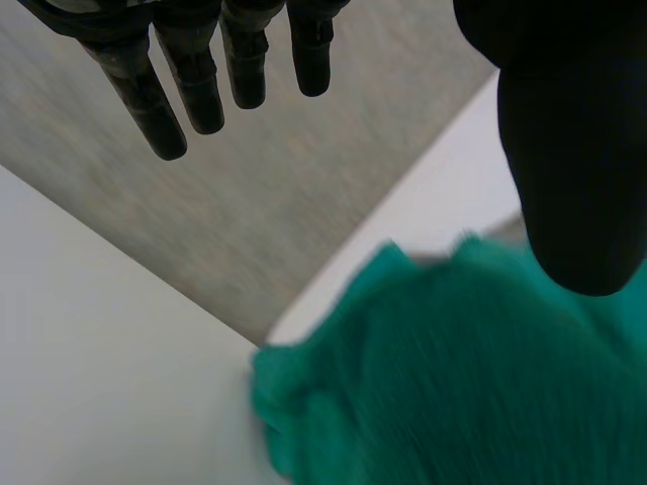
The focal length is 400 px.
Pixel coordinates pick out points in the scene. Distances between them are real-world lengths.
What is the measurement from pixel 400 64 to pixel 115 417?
0.53 m

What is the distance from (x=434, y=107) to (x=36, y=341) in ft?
1.77

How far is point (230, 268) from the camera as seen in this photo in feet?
1.80

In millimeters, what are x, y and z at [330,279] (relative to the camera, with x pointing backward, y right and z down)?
(-544, 8, 46)

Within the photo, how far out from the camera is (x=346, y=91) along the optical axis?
534mm

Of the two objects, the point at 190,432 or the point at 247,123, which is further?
the point at 247,123

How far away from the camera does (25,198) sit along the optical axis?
1.448 feet

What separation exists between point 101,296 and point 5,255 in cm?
8.9

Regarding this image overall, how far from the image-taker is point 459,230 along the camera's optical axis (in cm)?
38.6

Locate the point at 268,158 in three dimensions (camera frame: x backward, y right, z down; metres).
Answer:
(-0.527, -0.074, -0.117)

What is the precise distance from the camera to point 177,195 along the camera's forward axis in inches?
20.02

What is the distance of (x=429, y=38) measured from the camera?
0.55 m

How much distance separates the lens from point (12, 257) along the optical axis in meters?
0.36

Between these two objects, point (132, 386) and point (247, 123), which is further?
point (247, 123)

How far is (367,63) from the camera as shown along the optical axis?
0.53 metres

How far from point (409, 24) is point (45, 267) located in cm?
52.5

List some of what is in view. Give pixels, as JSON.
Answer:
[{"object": "teal cloth", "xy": [455, 384]}]

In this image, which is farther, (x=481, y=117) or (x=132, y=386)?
(x=481, y=117)
